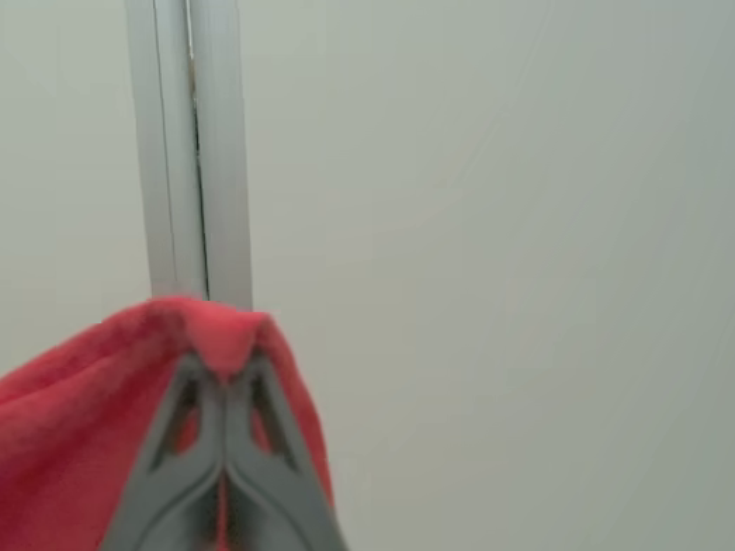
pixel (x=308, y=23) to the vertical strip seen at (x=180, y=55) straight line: 9cm.
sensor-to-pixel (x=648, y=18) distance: 44cm.
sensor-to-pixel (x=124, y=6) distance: 45cm.
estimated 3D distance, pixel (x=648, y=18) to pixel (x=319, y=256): 23cm.
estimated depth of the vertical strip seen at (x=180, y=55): 45cm.
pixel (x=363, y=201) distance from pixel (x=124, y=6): 20cm.
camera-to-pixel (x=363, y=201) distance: 46cm.
